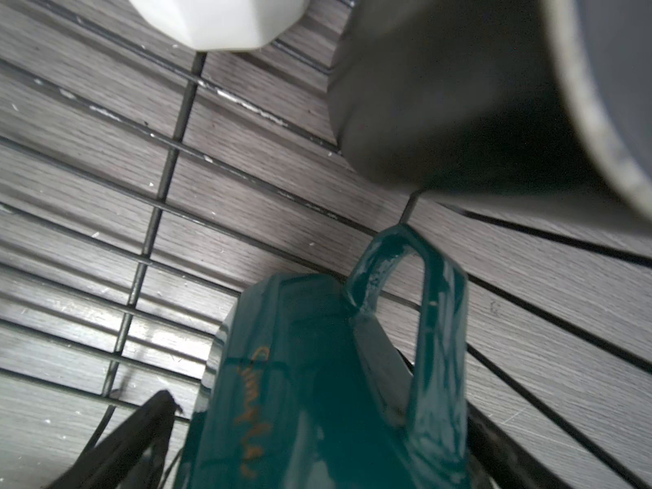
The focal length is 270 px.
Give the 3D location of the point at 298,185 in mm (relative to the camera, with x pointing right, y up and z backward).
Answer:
(-16, 29, -146)

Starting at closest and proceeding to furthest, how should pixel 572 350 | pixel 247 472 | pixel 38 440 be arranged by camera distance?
pixel 247 472 → pixel 38 440 → pixel 572 350

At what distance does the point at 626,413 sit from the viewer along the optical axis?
226mm

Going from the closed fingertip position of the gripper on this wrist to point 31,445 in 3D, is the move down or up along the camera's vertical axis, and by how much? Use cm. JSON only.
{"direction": "down", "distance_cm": 6.6}

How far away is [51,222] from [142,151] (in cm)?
5.7

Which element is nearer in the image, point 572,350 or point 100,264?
point 100,264

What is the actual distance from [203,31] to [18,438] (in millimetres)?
241

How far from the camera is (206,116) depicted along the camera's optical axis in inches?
5.13

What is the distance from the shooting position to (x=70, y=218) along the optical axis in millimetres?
130

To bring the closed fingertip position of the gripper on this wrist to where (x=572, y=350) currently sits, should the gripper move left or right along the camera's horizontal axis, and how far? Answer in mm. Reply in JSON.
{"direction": "right", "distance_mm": 180}

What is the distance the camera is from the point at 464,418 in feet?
0.216

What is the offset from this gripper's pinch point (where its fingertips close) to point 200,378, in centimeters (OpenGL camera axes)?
(-6.9, -2.5, -6.8)

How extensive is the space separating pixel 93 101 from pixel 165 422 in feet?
0.440

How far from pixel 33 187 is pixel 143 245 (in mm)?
55

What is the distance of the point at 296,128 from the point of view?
121 millimetres

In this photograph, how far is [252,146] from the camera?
137 millimetres

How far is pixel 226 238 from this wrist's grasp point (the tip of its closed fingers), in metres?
0.088

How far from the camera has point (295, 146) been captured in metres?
0.141

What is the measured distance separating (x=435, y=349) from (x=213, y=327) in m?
0.129

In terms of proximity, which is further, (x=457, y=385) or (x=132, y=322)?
(x=132, y=322)

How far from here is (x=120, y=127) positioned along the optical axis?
0.125 meters

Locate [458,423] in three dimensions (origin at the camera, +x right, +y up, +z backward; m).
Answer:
(0.030, -0.038, -0.063)

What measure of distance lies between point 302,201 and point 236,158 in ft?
0.133

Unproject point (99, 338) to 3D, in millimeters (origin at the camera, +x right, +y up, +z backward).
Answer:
(-129, -50, -147)

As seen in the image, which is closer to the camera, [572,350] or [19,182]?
[19,182]

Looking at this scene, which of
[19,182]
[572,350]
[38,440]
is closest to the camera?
[19,182]

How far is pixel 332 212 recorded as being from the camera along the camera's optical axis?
15.2 centimetres
